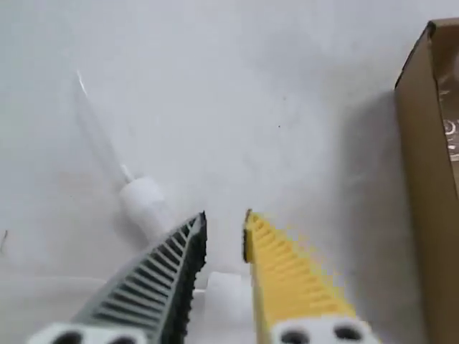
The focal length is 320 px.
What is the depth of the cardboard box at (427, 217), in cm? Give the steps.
True span ≈ 14.0 cm
Edges: (427, 26), (427, 325)
Span in pixels = 325 - 26 = 299 px
Distance from the camera = focal length · true span / span in pixels = 320 · 14.0 / 299 = 15.0 cm
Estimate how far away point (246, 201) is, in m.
0.187
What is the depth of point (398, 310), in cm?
15.4
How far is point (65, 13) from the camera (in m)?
0.275
